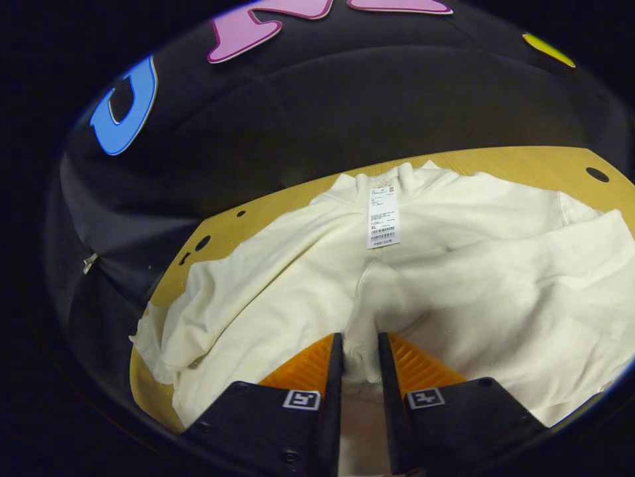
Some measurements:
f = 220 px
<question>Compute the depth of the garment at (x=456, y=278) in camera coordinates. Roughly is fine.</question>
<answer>14 centimeters</answer>
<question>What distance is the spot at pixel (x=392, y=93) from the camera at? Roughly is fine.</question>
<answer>23 centimeters</answer>
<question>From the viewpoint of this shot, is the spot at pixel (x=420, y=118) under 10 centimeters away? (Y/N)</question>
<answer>N</answer>
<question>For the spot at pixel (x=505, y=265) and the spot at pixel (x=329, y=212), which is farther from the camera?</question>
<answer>The spot at pixel (x=329, y=212)</answer>
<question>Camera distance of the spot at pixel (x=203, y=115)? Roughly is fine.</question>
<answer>27 centimeters</answer>
